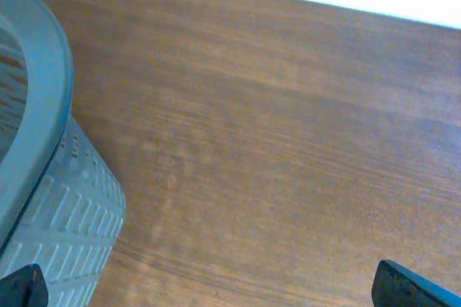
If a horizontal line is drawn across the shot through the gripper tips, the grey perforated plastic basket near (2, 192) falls above it.
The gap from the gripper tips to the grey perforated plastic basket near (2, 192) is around 4 inches.
